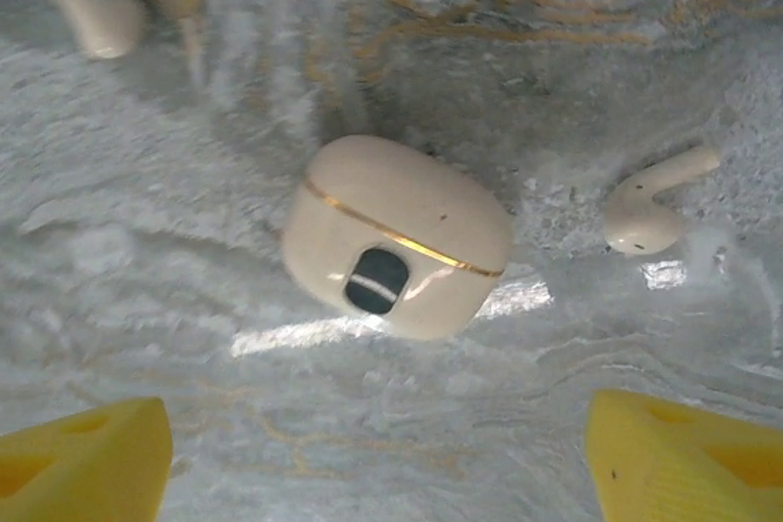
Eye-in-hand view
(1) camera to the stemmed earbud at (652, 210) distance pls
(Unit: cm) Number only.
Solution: 12.5
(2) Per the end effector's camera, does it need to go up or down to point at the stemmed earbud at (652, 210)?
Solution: up
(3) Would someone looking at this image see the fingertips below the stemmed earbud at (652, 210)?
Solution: yes
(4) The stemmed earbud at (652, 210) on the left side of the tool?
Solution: no
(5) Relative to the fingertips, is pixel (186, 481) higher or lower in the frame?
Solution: lower
